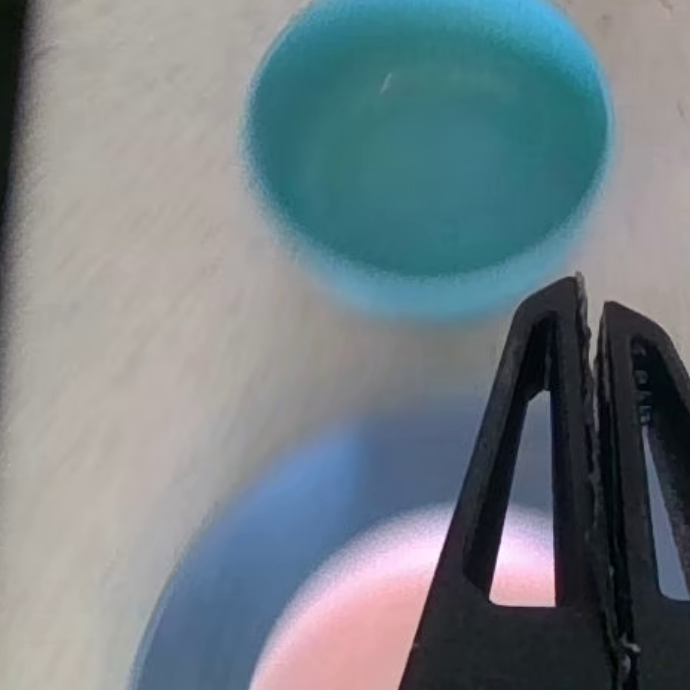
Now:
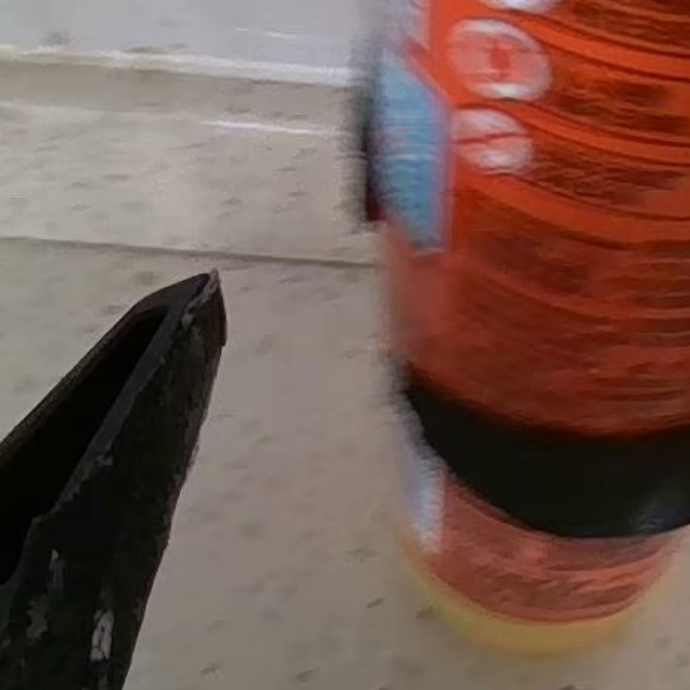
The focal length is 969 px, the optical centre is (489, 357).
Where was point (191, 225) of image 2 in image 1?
out of view
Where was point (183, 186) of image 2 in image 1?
out of view
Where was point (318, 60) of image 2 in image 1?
out of view
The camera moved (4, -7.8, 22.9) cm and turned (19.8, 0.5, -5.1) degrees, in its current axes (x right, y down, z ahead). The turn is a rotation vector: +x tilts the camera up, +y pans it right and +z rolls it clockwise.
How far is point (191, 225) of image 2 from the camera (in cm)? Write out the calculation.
Same point in image 1: out of view, so can't triangulate
Estimated depth ≈ 22.0 cm
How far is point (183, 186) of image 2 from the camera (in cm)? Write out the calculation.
Same point in image 1: out of view, so can't triangulate
Estimated depth ≈ 21.1 cm
